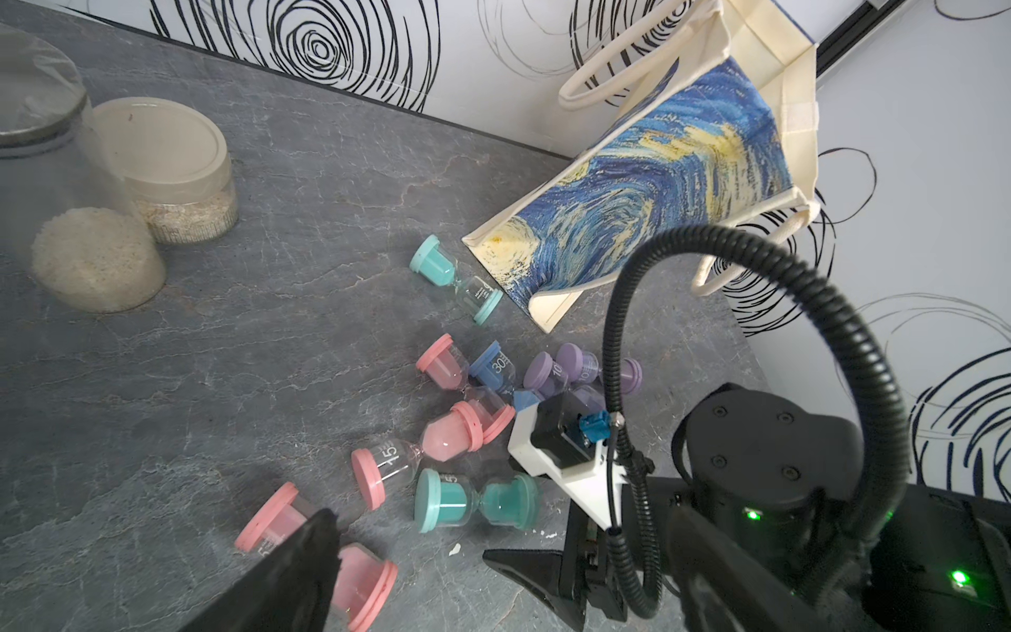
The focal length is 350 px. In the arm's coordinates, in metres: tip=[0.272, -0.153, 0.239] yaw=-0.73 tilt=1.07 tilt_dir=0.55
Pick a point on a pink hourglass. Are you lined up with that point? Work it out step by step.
Pink hourglass: at (350, 579)
Spot straight below the gripper: (361, 533)
Error right in the image ≈ -0.006 m
Error up in the image ≈ -0.025 m
Image right, in the arm's axes = (cos(yaw), sin(yaw)) = (cos(-0.73), sin(-0.73)) = (0.745, -0.667)
Image up, in the arm's axes = (-sin(yaw), cos(yaw)) = (0.667, 0.745)
Move = error right × image right + error up × image up = -0.006 × (0.745, -0.667) + (-0.025) × (0.667, 0.745) = (-0.021, -0.015) m
Goal = tip + move = (0.272, -0.153) + (-0.021, -0.015) = (0.251, -0.168) m
Distance to move = √((-0.021)² + (-0.015)²) = 0.026 m
Lined up (within 0.02 m)? 0.026 ≥ 0.02, so no
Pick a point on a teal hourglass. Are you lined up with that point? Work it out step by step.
Teal hourglass: at (468, 500)
Spot straight below the gripper: (361, 533)
Error right in the image ≈ 0.077 m
Error up in the image ≈ 0.023 m
Image right, in the arm's axes = (cos(yaw), sin(yaw)) = (cos(-0.73), sin(-0.73)) = (0.745, -0.667)
Image up, in the arm's axes = (-sin(yaw), cos(yaw)) = (0.667, 0.745)
Move = error right × image right + error up × image up = 0.077 × (0.745, -0.667) + 0.023 × (0.667, 0.745) = (0.073, -0.034) m
Goal = tip + move = (0.272, -0.153) + (0.073, -0.034) = (0.345, -0.187) m
Distance to move = √(0.073² + (-0.034)²) = 0.081 m
Lined up (within 0.02 m)? 0.081 ≥ 0.02, so no
